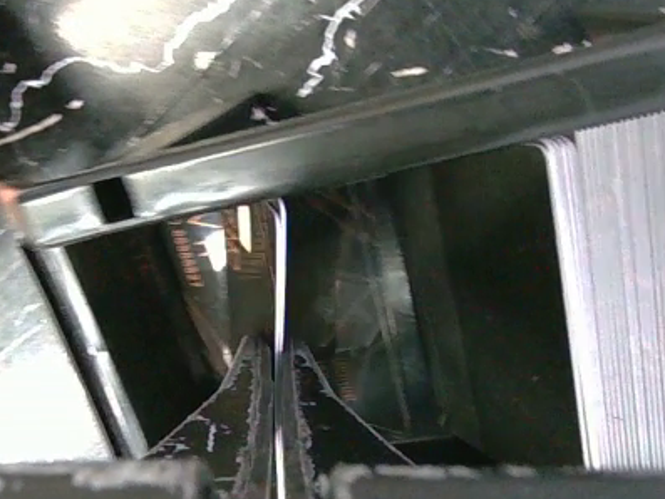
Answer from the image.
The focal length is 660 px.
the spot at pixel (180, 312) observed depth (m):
0.184
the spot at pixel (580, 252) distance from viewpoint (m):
0.125
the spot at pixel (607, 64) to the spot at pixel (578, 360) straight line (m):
0.066
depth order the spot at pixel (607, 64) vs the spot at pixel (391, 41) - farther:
spot at pixel (391, 41)
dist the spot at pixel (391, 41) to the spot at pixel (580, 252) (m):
0.070
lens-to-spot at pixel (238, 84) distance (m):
0.169
